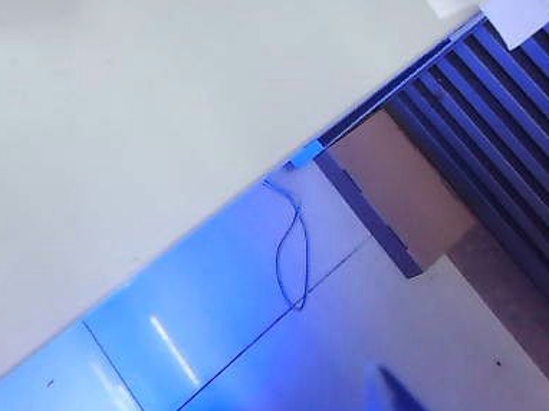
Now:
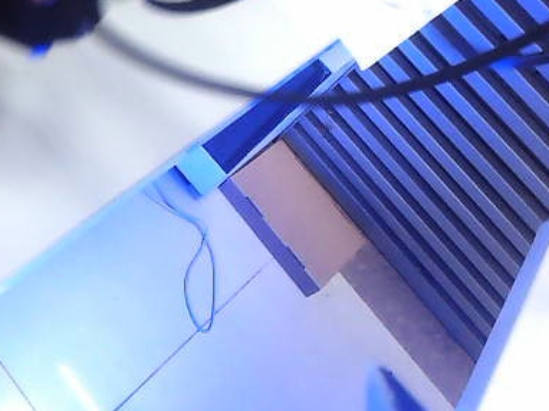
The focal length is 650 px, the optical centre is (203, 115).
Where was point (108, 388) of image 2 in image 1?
[201, 359]
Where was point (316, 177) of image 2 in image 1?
[422, 150]
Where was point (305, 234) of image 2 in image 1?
[408, 212]
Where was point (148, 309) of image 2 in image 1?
[239, 285]
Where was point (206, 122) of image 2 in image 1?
[316, 126]
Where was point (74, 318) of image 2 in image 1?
[163, 290]
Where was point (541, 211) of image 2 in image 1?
out of view
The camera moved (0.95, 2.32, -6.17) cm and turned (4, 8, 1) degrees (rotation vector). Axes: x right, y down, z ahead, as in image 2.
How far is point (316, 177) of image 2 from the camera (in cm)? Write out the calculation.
Same point in image 1: (422, 150)
Lens distortion: small
With the camera's turn undone = (422, 150) rotated by (-4, -8, -1) degrees = (327, 191)
Shift in y = 191 − 177 = 14 px
Pixels from centre = 191 − 115 = 76 px
Depth = (focal length × move down − pixels from centre × move ahead) / shift = (650 × 2.32 − 76 × (-6.17)) / 14 = (1508 − (-468.92)) / 14 = 1976.92 / 14 = 141.2 cm
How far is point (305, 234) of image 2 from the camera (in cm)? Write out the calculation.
Same point in image 1: (408, 212)
Lens distortion: small
With the camera's turn undone = (408, 212) rotated by (-4, -8, -1) degrees = (316, 252)
Shift in y = 252 − 234 = 18 px
Pixels from centre = 252 − 115 = 137 px
Depth = (focal length × move down − pixels from centre × move ahead) / shift = (650 × 2.32 − 137 × (-6.17)) / 18 = (1508 − (-845.29)) / 18 = 2353.29 / 18 = 130.7 cm
